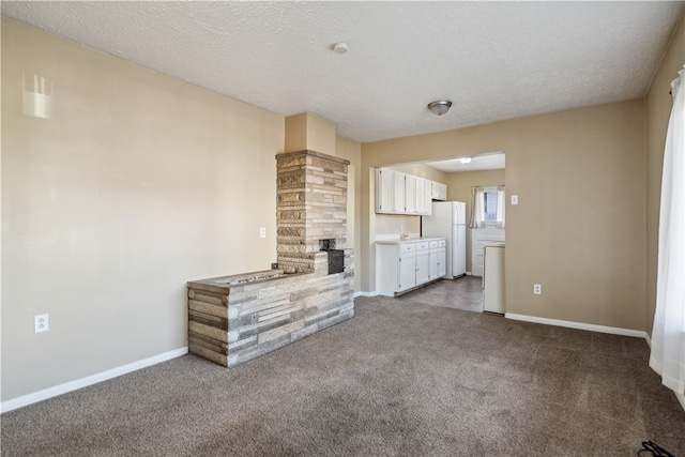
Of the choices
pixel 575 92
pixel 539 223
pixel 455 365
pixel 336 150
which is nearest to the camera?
pixel 455 365

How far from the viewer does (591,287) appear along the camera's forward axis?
12.0ft

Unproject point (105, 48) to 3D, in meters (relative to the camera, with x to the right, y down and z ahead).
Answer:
(-1.76, -1.34, 2.47)

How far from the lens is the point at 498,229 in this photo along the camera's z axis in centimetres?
750

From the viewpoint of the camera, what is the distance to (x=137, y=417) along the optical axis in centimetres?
203

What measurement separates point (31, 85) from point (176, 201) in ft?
3.91

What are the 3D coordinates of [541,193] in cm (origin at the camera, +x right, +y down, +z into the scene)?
(235, -42, 393)

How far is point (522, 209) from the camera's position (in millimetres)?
4043

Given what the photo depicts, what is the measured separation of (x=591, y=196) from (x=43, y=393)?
5.18m

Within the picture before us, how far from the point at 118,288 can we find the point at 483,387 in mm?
2849

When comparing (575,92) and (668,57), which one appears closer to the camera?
(668,57)

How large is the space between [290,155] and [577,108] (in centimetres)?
326

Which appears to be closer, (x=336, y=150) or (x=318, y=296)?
(x=318, y=296)

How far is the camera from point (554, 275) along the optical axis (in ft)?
12.6

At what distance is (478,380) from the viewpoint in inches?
98.3

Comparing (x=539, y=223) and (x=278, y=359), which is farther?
(x=539, y=223)

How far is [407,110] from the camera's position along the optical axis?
12.4 feet

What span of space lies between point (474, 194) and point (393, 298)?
3.90 m

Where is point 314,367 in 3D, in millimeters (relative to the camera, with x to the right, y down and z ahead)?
(-233, 1141, 2723)

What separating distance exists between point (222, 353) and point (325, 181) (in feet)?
7.08

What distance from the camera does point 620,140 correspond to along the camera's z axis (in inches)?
138

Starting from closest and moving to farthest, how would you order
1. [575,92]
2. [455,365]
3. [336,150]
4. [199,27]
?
[199,27] → [455,365] → [575,92] → [336,150]

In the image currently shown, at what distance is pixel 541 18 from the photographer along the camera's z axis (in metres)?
2.09
